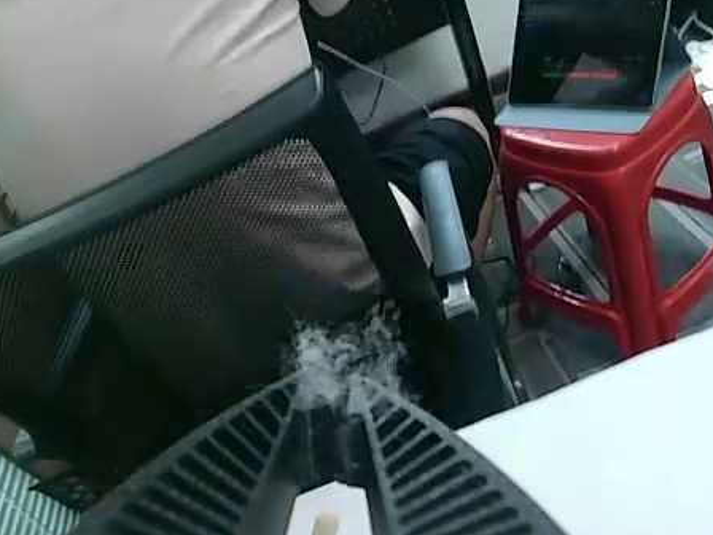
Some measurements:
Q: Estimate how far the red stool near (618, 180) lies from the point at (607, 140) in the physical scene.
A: 5.3cm
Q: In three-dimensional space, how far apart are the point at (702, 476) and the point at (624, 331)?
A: 79.8cm
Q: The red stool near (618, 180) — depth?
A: 94.1cm
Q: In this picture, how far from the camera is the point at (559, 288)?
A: 121.6cm
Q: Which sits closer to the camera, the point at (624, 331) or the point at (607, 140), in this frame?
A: the point at (607, 140)
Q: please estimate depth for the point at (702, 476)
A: 35.1cm
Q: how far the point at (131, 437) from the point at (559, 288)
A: 79.5cm
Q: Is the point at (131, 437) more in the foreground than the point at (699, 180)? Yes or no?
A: yes
